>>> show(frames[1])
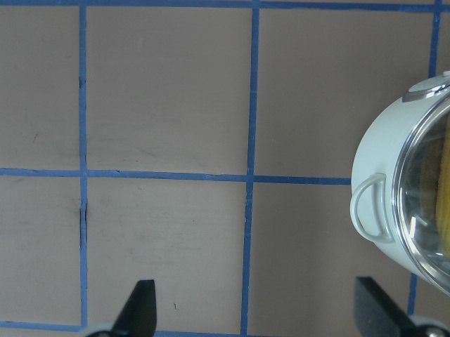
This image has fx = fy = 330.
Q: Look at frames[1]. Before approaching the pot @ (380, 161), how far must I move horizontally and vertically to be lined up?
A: right by 15.4 centimeters, up by 4.5 centimeters
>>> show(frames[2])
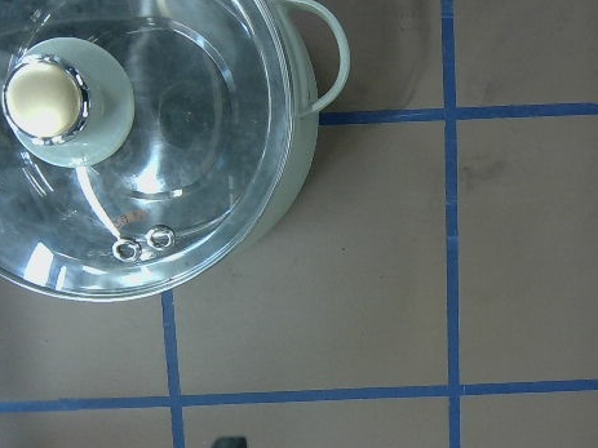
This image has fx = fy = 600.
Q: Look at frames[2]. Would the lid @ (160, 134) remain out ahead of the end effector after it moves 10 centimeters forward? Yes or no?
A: yes
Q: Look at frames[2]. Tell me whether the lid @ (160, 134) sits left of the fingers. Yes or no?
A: yes
